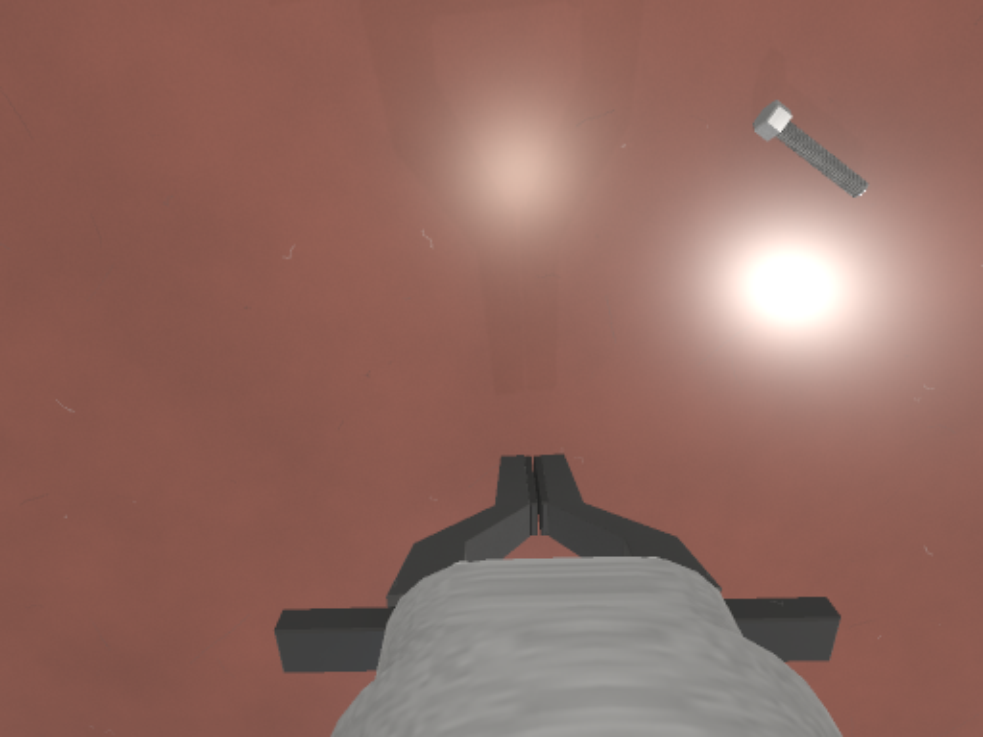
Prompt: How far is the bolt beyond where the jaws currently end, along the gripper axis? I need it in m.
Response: 0.015 meters

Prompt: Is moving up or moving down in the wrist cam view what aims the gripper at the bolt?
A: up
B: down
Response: A

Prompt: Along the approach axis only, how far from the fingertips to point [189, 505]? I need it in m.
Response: 0.009 meters

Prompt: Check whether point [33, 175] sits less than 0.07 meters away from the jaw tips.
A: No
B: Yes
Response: A

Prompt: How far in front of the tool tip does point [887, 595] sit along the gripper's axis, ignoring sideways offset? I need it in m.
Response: 0.017 meters

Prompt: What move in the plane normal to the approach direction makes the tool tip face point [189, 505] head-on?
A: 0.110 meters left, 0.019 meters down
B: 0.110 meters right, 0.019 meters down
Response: A

